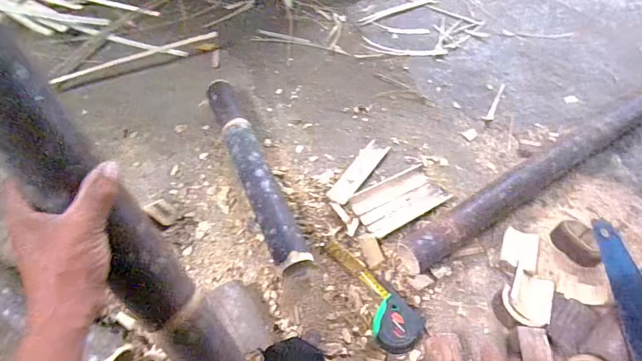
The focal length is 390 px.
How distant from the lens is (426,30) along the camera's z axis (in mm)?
1105

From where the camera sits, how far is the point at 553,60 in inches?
41.04

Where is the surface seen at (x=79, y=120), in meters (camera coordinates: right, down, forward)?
(-0.542, -0.135, 0.870)

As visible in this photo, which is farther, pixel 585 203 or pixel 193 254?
pixel 585 203

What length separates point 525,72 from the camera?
1015 mm

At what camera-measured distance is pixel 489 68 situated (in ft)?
3.335

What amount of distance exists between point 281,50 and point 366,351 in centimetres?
78.1

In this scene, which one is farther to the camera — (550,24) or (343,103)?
(550,24)

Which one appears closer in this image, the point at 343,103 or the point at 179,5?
the point at 343,103

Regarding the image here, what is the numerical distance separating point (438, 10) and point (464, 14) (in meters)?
0.074

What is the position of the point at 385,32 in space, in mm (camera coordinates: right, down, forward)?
(183, -421, 1102)

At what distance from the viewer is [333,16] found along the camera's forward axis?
114.4 centimetres

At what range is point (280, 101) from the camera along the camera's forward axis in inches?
37.85

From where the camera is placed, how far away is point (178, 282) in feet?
1.333

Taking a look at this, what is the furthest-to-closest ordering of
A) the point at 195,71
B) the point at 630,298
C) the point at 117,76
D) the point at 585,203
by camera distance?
1. the point at 195,71
2. the point at 117,76
3. the point at 585,203
4. the point at 630,298

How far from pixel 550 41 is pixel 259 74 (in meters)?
0.813

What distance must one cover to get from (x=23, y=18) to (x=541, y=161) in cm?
125.4

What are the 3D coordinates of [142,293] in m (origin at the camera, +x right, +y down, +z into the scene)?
(-0.172, 0.109, 0.373)

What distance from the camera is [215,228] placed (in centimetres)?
76.1

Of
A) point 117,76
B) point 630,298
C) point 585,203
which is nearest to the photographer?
point 630,298

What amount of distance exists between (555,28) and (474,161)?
56.6 cm

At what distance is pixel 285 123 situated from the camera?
922 mm

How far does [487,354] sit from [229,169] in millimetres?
597
